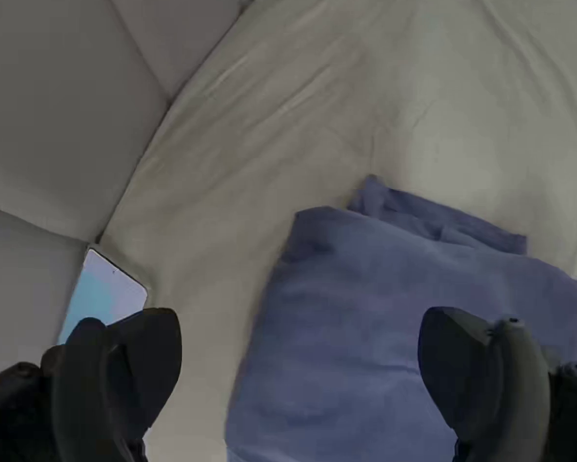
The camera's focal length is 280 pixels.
Input: Assess if the spot at pixel (338, 21) is at a larger distance from the camera than the spot at pixel (361, 178). Return a boolean.
Output: true
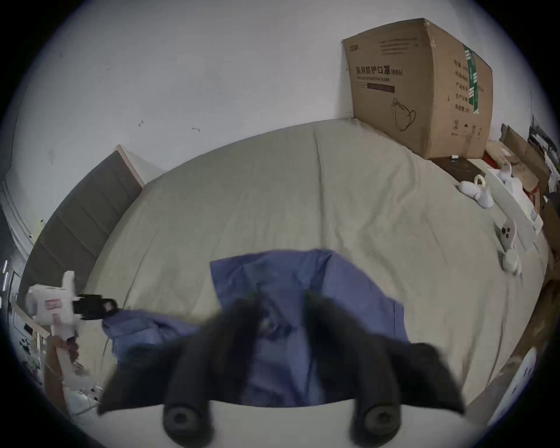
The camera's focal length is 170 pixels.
Input: Assess if the spot at pixel (260, 231) is at a larger distance from the camera than the spot at pixel (270, 86). Return a boolean.
Output: false
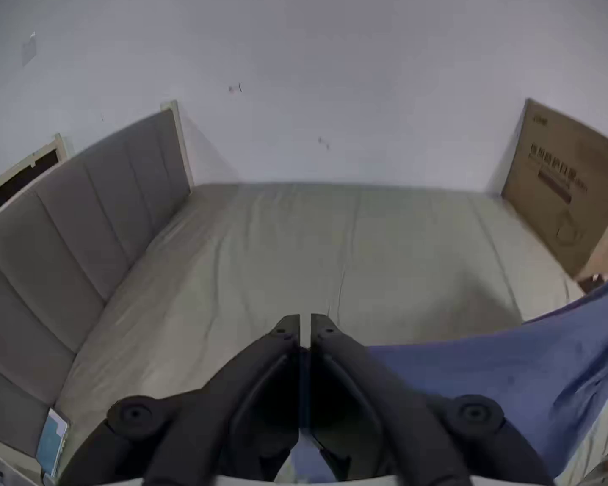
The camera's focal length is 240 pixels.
Input: Assess if the spot at pixel (175, 162) is at a larger distance from the camera than the spot at pixel (351, 42). Return a boolean.
Output: true
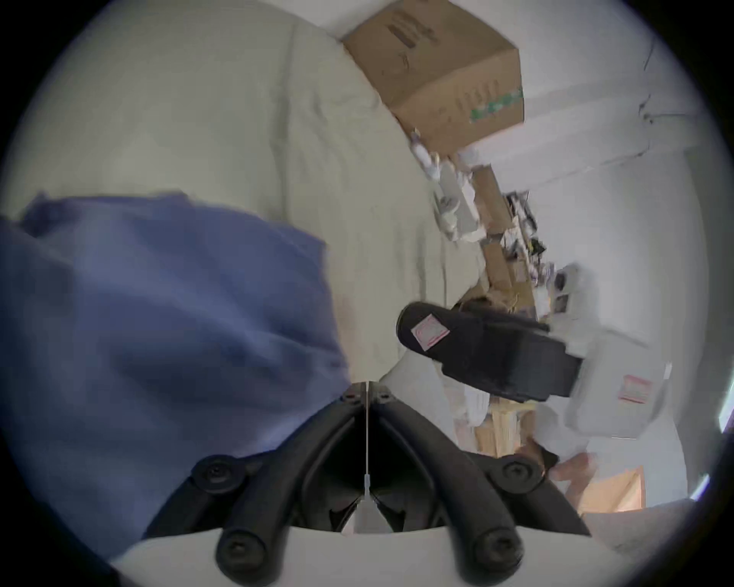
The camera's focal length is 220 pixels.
Input: Assess if the spot at pixel (349, 353) is at a larger distance from the camera than the spot at pixel (421, 225). Return a boolean.
Output: false
